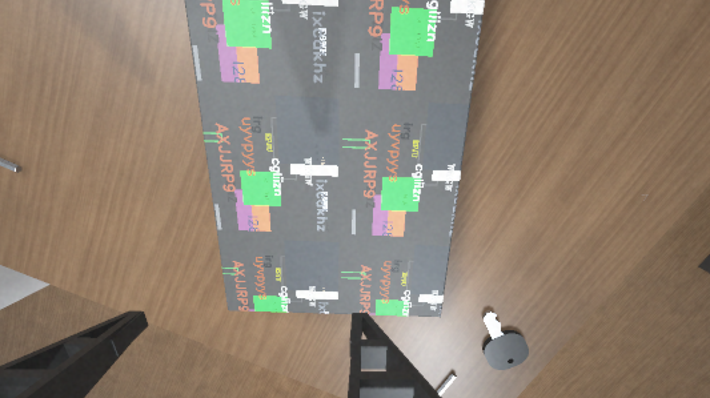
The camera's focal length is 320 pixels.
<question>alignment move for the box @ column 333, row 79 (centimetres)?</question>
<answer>2.5cm right and 7.4cm up.</answer>
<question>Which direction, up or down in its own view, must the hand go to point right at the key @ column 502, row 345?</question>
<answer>Down.</answer>
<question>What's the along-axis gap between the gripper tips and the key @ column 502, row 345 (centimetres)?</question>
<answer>About 7.5cm.</answer>
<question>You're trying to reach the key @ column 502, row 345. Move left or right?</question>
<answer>Right.</answer>
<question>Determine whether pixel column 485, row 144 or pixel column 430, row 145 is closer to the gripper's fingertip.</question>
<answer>Pixel column 430, row 145.</answer>
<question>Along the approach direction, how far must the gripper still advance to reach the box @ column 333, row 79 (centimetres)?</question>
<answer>About 6.5cm.</answer>
